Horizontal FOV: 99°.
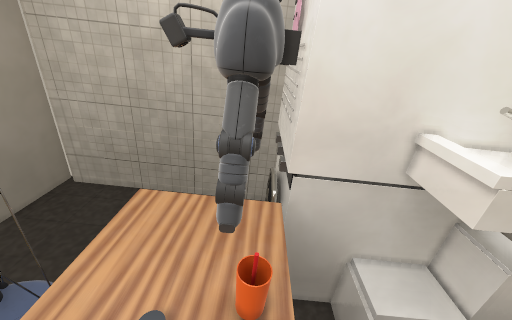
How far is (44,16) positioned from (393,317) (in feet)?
9.187

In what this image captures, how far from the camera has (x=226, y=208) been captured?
0.626ft

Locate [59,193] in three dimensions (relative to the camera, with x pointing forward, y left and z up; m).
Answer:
(2.036, 1.806, -0.308)

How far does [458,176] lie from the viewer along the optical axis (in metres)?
0.708

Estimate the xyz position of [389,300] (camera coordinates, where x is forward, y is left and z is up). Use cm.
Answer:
(99.8, -60.2, -63.3)

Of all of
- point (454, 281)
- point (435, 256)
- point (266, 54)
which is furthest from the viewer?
point (435, 256)

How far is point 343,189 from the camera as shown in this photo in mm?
1012

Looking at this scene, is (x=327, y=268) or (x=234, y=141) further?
(x=327, y=268)

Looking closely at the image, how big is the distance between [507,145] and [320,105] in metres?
0.776

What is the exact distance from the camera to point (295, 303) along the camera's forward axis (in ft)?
4.413

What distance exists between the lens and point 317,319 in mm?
1275

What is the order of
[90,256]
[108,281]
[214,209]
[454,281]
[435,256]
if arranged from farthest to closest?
[435,256]
[454,281]
[214,209]
[90,256]
[108,281]

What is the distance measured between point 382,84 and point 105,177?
2.429m

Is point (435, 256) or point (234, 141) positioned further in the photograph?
point (435, 256)

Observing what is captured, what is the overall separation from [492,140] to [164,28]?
4.020 ft

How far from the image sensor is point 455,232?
1.069 meters

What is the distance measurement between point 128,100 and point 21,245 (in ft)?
4.113

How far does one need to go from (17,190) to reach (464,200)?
276.6cm

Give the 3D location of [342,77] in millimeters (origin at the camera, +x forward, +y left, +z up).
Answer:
(796, -311, 297)

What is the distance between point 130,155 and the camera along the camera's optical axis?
6.801 feet

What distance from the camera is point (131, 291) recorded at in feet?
1.801

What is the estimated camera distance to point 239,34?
17.3 centimetres

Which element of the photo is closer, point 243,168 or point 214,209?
point 243,168
